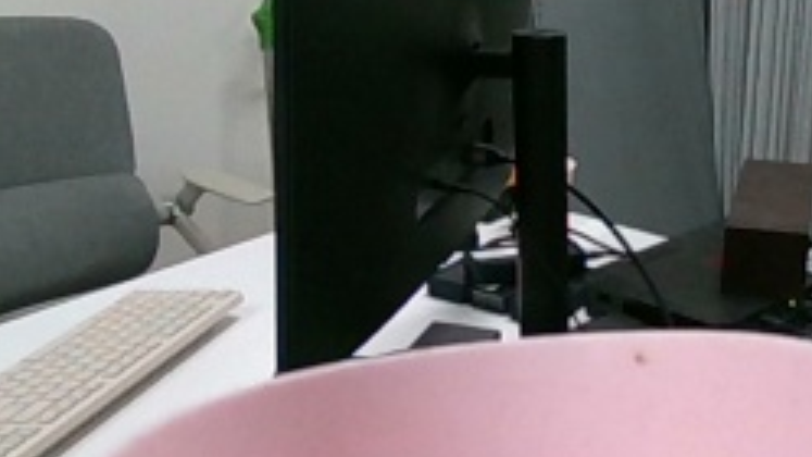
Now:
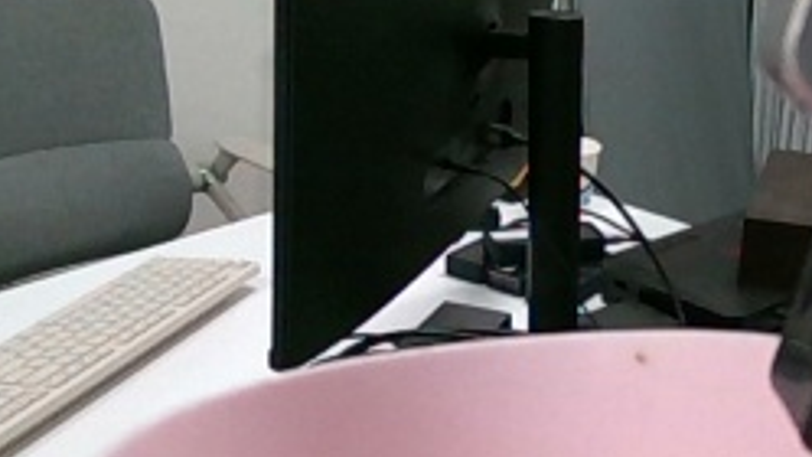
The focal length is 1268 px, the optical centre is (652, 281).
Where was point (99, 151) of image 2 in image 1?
[63, 188]
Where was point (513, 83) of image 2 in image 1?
[496, 102]
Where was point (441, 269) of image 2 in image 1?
[427, 290]
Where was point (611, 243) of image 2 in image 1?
[592, 258]
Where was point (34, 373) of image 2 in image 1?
[24, 410]
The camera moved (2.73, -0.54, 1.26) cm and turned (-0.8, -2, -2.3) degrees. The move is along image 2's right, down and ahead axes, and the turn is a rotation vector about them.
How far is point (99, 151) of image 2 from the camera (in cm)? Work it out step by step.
Same point in image 1: (63, 188)
Lens distortion: small
With the camera's turn undone = (63, 188) rotated by (0.8, 2, 2.3) degrees = (120, 149)
Disparity in x = 120 - 99 = 21 px
Pixels from centre = 120 - 652 = -532 px
Depth = (focal length × move right - pixels from centre × move ahead) / disparity = (1268 × 2.73 - (-532) × 1.26) / 21 = (3461.64 - (-670.32)) / 21 = 4131.96 / 21 = 196.8 cm
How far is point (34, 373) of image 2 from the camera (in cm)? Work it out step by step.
Same point in image 1: (24, 410)
Lens distortion: small
With the camera's turn undone = (24, 410) rotated by (0.8, 2, 2.3) degrees = (75, 366)
Disparity in x = 75 - 34 = 41 px
Pixels from centre = 75 - 652 = -577 px
Depth = (focal length × move right - pixels from centre × move ahead) / disparity = (1268 × 2.73 - (-577) × 1.26) / 41 = (3461.64 - (-727.02)) / 41 = 4188.66 / 41 = 102.2 cm
